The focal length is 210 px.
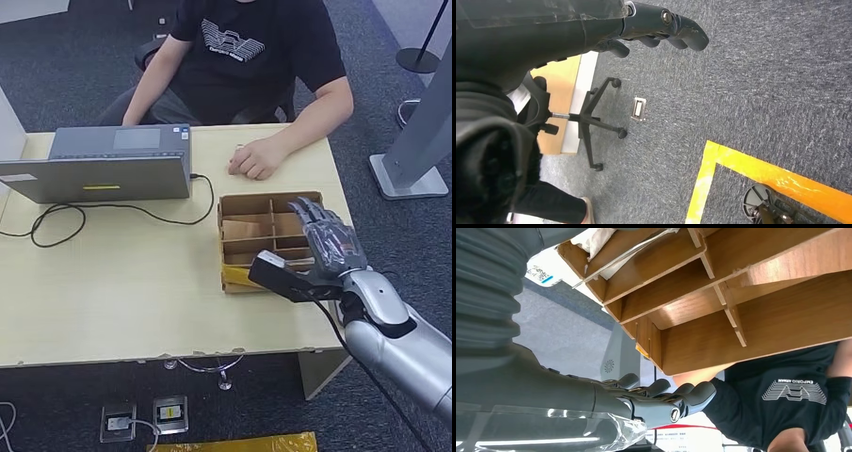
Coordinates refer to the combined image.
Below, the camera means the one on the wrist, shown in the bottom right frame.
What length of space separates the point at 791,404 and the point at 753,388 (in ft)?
0.458

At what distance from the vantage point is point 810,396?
731mm

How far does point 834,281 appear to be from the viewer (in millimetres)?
171

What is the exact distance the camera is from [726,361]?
0.650ft

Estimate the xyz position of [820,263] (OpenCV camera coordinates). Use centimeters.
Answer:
(11.8, -5.4, 14.7)

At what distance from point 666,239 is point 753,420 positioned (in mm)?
735

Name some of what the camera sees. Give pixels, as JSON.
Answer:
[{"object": "wooden box", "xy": [754, 331]}]

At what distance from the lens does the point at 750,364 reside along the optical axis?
0.769 meters

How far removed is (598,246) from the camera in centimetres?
17.2

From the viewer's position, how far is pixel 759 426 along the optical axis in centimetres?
71.3

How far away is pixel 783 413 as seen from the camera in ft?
2.352

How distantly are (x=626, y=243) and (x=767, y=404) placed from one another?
767 millimetres

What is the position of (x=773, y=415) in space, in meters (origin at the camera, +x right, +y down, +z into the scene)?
(0.413, 0.260, 0.717)

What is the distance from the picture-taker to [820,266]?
14.8cm
